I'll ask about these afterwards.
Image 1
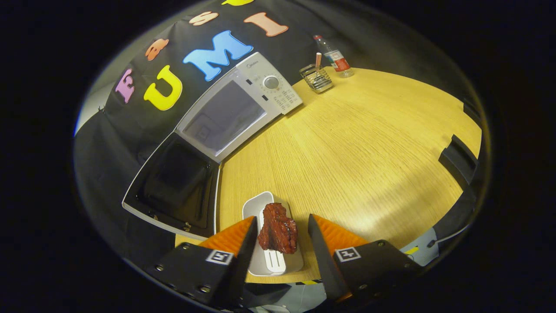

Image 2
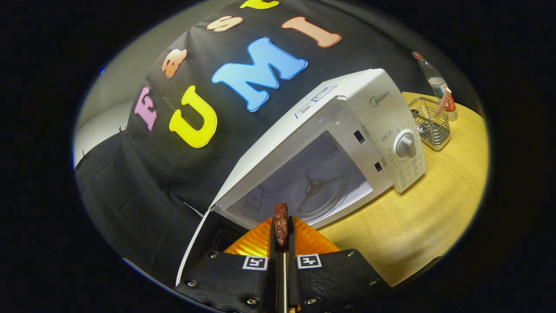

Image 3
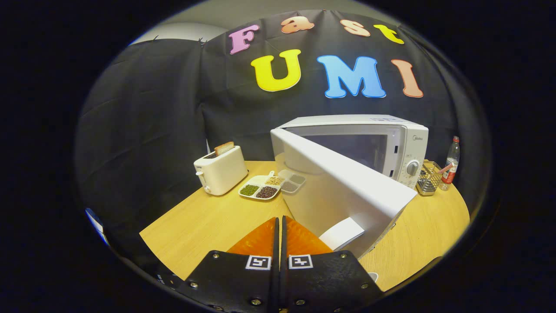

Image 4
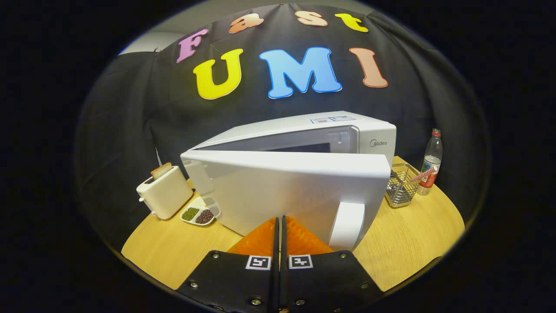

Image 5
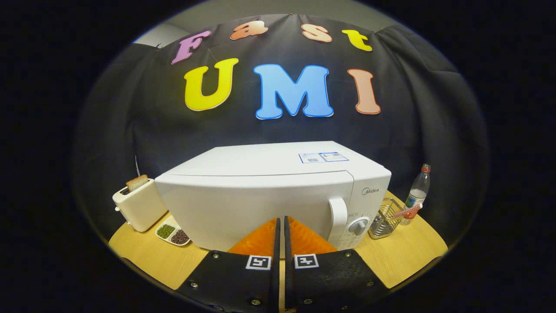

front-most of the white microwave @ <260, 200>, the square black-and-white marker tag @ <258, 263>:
the square black-and-white marker tag
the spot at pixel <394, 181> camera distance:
63.6 centimeters
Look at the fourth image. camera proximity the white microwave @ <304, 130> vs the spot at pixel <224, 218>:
the white microwave @ <304, 130>
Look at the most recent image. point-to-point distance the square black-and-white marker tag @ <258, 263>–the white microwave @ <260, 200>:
10.7 centimeters
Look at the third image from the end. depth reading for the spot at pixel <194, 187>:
81.0 centimeters
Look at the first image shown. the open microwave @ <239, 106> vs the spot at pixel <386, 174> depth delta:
22.5 centimeters
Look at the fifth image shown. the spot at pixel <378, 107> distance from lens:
55.8 centimeters
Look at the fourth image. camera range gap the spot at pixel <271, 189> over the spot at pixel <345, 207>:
3.4 centimeters
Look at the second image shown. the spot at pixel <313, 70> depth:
46.6 centimeters
